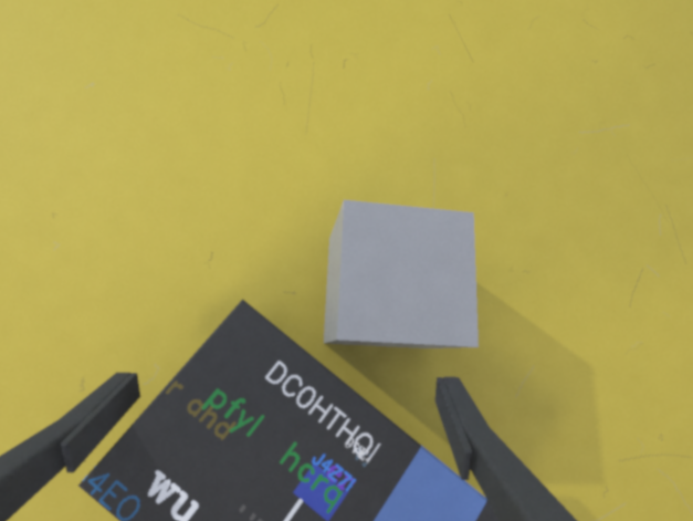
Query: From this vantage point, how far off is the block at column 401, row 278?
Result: 13.3 cm, roughly.
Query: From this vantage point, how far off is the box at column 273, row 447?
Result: 12.3 cm, roughly.
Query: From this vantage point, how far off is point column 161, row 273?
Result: 16.8 cm, roughly.
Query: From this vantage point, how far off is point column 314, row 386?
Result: 12.9 cm, roughly.
